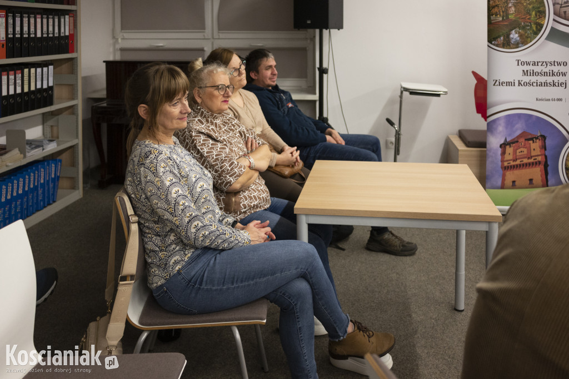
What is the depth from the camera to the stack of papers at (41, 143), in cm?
408.2
